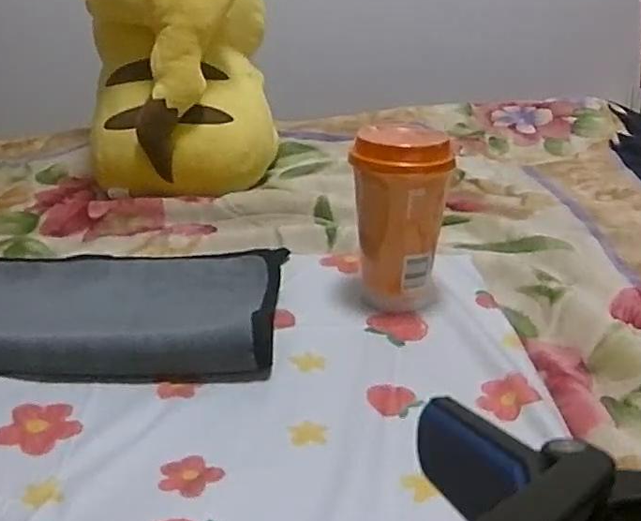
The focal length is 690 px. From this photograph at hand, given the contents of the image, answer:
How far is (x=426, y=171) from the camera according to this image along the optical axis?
0.490 m

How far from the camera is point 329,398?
435mm

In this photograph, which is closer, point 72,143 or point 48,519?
point 48,519

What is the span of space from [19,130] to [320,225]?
4.461 feet

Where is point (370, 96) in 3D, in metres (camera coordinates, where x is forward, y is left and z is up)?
(1.832, -0.142, 0.435)

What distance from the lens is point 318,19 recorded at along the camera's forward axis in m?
1.735

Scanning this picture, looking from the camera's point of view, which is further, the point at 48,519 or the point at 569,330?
the point at 569,330

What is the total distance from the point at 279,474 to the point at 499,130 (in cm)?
82.5

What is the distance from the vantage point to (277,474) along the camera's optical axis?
14.41 inches

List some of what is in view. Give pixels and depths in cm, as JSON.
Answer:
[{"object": "orange cup", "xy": [399, 216], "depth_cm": 50.7}]

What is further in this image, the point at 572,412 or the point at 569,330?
the point at 569,330

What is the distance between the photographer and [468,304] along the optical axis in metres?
0.552

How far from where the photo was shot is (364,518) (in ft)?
1.101

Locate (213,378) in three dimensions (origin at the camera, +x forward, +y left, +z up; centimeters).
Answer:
(45.2, 7.0, -7.8)

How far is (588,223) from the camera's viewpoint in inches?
29.91

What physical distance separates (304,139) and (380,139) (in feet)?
1.749

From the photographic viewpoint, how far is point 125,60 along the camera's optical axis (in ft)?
2.642

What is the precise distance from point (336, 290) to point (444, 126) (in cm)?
57.1
